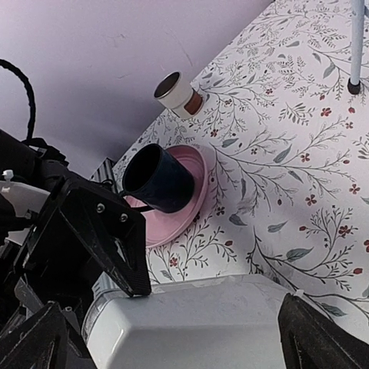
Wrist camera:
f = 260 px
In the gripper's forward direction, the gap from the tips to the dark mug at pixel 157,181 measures 0.275 m.
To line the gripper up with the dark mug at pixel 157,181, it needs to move 0.018 m left.
